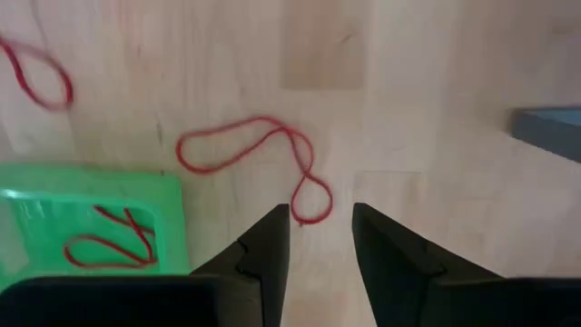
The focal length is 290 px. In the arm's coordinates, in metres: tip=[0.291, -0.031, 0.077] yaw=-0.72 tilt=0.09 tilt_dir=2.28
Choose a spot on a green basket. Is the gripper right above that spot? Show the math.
Green basket: at (91, 226)
Going straight down, the gripper lands at: (320, 149)
Gap right in the image ≈ -0.169 m
Gap up in the image ≈ -0.063 m
Image right, in the arm's axes = (cos(yaw), sin(yaw)) = (cos(-0.72), sin(-0.72)) = (0.752, -0.659)
Image up, in the arm's axes = (-sin(yaw), cos(yaw)) = (0.659, 0.752)
Move = gap right × image right + gap up × image up = -0.169 × (0.752, -0.659) + (-0.063) × (0.659, 0.752) = (-0.169, 0.064) m
Target = tip + move = (0.291, -0.031) + (-0.169, 0.064) = (0.122, 0.033) m
Length of the move = √((-0.169)² + 0.064²) = 0.181 m
Lined up (within 0.02 m)? 0.181 ≥ 0.02, so no
